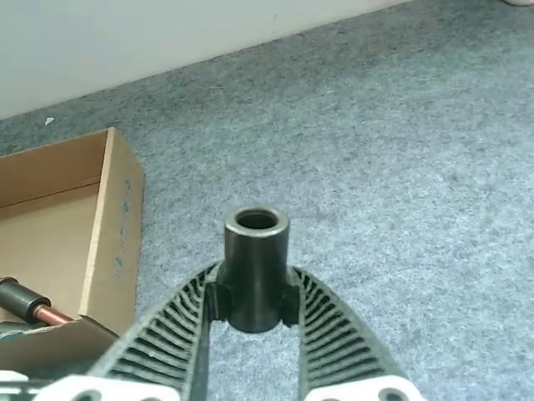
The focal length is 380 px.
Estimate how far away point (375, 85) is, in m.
0.342
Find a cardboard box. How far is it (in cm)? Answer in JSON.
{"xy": [71, 194], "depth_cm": 32.1}
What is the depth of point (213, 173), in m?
0.309
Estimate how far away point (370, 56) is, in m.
0.370
